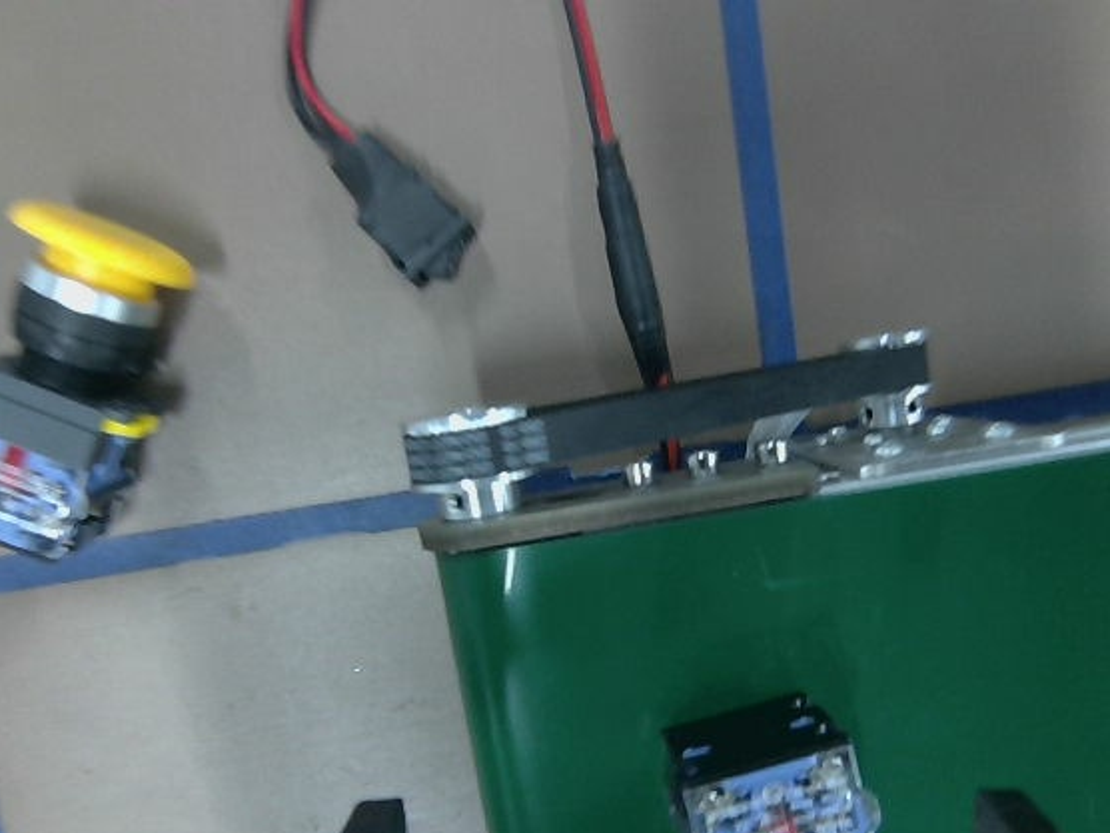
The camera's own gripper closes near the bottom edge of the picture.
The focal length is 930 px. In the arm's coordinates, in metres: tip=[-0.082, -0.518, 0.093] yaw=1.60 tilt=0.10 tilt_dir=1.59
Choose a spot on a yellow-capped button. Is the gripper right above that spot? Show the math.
Yellow-capped button: at (96, 250)
Where the gripper would land: (659, 753)
Gap right in the image ≈ -0.120 m
Gap up in the image ≈ 0.108 m
Image right, in the arm's axes = (cos(yaw), sin(yaw)) = (cos(1.60), sin(1.60)) = (-0.029, 1.000)
Image up, in the arm's axes = (-sin(yaw), cos(yaw)) = (-1.000, -0.029)
Move = gap right × image right + gap up × image up = -0.120 × (-0.029, 1.000) + 0.108 × (-1.000, -0.029) = (-0.105, -0.123) m
Target = tip + move = (-0.082, -0.518) + (-0.105, -0.123) = (-0.187, -0.641) m
Distance to move = √((-0.105)² + (-0.123)²) = 0.162 m
Lined up (within 0.02 m)? 0.162 ≥ 0.02, so no
